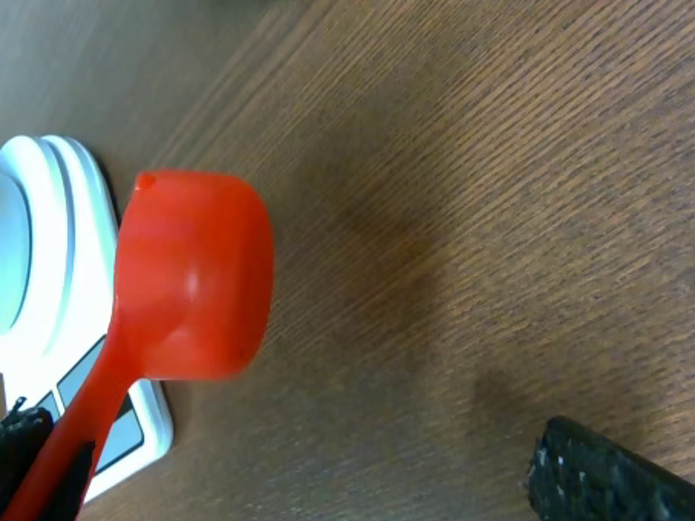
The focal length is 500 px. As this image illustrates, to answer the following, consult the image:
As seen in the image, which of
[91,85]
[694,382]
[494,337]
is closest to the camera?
[694,382]

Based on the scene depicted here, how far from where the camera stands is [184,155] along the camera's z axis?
0.781 feet

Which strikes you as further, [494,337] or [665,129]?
[494,337]

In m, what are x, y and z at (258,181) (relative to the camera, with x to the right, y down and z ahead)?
(-0.037, -0.033, 0.203)

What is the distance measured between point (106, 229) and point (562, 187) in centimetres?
21.8

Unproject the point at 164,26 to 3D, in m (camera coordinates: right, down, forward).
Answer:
(-0.099, -0.126, 0.258)

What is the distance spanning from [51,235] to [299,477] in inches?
7.06

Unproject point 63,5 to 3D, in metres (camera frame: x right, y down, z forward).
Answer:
(-0.214, -0.193, 0.353)

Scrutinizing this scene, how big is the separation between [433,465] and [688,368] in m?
0.070

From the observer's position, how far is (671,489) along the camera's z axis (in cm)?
6.8

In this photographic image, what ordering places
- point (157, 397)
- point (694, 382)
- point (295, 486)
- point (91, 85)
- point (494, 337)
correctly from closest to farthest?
point (694, 382) < point (494, 337) < point (295, 486) < point (157, 397) < point (91, 85)

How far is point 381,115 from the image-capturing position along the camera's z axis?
0.551 feet

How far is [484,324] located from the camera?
14.2cm

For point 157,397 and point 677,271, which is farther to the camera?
point 157,397

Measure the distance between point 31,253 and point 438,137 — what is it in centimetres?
22.1

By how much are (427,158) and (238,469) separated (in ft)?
0.469

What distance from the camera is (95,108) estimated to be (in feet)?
0.998

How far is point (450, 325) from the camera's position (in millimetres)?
149

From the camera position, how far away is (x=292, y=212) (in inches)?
7.50

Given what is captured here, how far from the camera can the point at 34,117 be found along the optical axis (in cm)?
37.3

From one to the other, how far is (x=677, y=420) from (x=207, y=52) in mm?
226

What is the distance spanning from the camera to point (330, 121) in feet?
0.596
